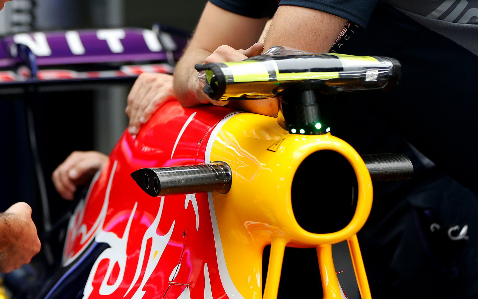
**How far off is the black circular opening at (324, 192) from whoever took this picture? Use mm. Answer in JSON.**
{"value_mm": 1696}

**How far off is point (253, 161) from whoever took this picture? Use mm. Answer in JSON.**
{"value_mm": 1687}

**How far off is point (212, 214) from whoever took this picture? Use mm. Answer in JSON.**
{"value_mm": 1832}

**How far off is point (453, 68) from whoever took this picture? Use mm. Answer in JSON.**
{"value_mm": 2377}

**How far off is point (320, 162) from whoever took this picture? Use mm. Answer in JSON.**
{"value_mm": 1680}

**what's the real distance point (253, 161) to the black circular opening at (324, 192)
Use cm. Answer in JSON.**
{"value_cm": 18}

